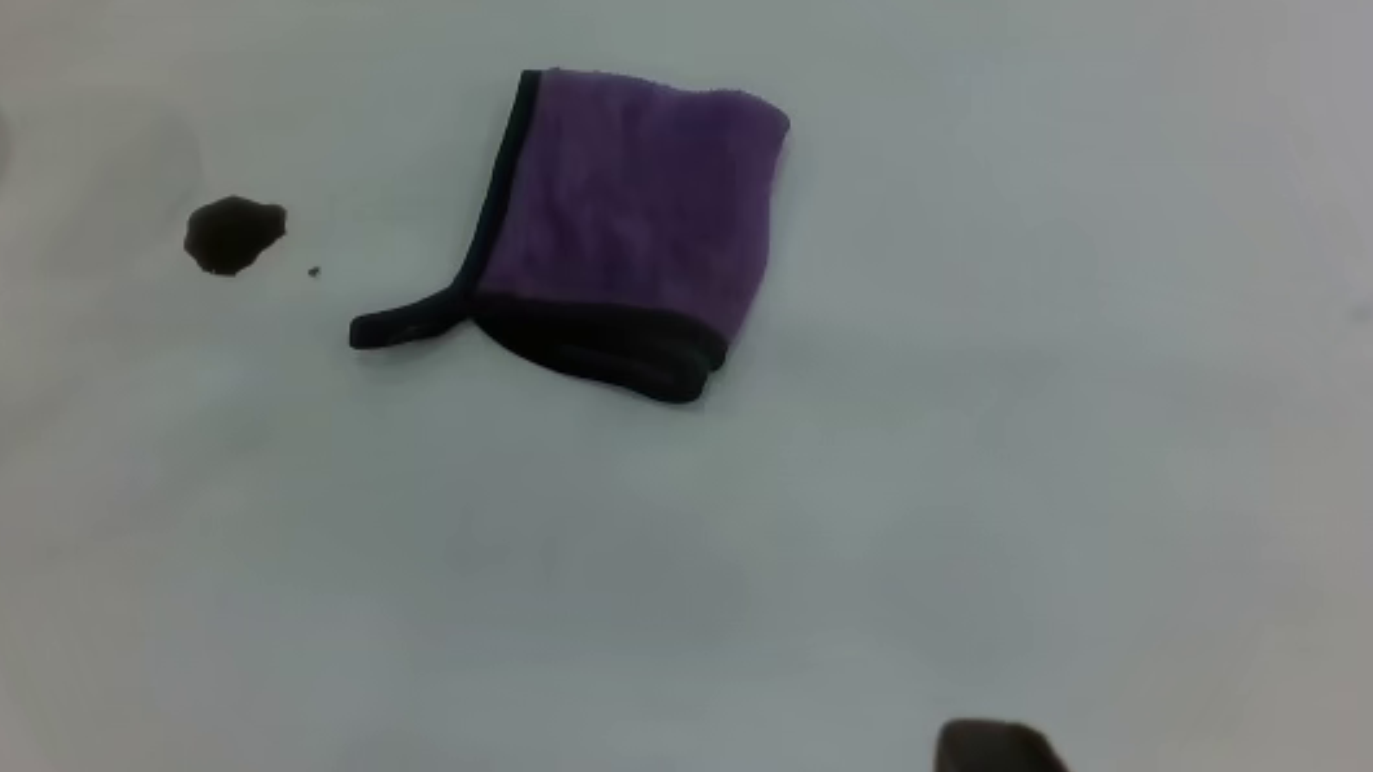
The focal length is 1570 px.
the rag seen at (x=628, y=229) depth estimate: 57.9 cm
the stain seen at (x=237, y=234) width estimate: 3.6 cm
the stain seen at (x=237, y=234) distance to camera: 61.2 cm
